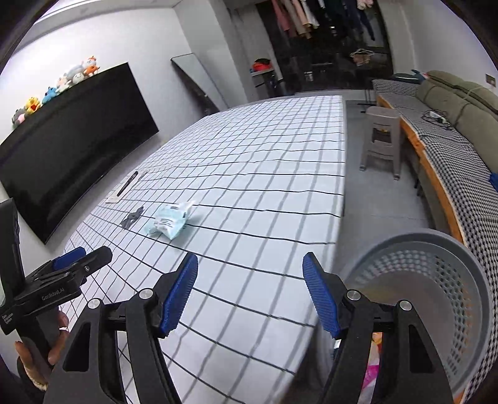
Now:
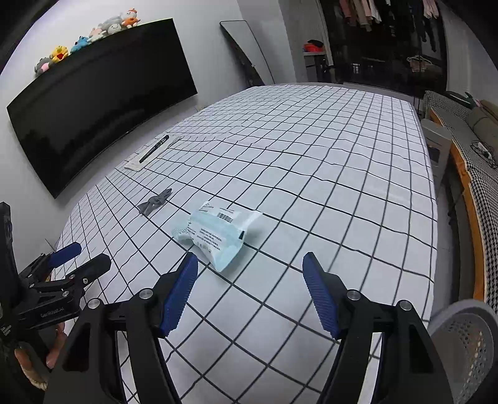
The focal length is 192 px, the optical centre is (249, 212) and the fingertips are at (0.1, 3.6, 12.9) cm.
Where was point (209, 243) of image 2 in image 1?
[166, 225]
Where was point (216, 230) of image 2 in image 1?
[170, 216]
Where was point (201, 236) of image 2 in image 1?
[162, 223]
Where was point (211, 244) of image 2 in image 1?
[167, 225]
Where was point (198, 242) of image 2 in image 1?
[159, 227]
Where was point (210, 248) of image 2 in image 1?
[167, 228]
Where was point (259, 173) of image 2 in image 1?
[203, 182]
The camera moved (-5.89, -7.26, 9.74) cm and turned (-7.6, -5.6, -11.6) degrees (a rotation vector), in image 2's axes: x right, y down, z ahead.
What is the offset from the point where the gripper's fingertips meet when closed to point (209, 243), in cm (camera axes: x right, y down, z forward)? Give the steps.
Same point in image 1: (166, 225)
Lens distortion: small
Corrected for the turn = (166, 225) rotated by (7.6, 5.6, 11.6) degrees = (189, 185)
Disparity in y = 185 - 243 = -58 px
Pixels from centre = 185 - 212 = -27 px
Depth = (focal length * move down - pixels from centre * move ahead) / disparity = (192 * (-7.26) - (-27) * 9.74) / (-58) = (-1393.92 - (-262.98)) / (-58) = -1130.94 / (-58) = 19.5 cm
Right of the camera ~ -4.2 cm
Down from the camera ~ 3.3 cm
From the fingertips = (right, down, depth) - fingertips = (-4.2, 3.3, 19.5) - (0.1, 3.6, 12.9) = (-4.3, -0.3, 6.6) cm
Would closing now pinch that exact spot? no
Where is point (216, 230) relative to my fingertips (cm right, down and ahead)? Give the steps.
Same point in image 1: (170, 216)
Lens distortion: small
Corrected for the turn = (170, 216) rotated by (7.6, 5.6, 11.6) degrees = (194, 177)
Disparity in y = 177 - 230 = -53 px
Pixels from centre = 177 - 212 = -35 px
Depth = (focal length * move down - pixels from centre * move ahead) / disparity = (192 * (-7.26) - (-35) * 9.74) / (-53) = (-1393.92 - (-340.9)) / (-53) = -1053.02 / (-53) = 19.9 cm
Right of the camera = (x - centre x) * depth / focal length = (216 - 249) * 19.9 / 192 = -3.4 cm
Down from the camera = (y - centre y) * depth / focal length = (230 - 212) * 19.9 / 192 = 1.9 cm
From the fingertips = (right, down, depth) - fingertips = (-3.4, 1.9, 19.9) - (0.1, 3.6, 12.9) = (-3.5, -1.7, 7.0) cm
Would closing now pinch that exact spot? no
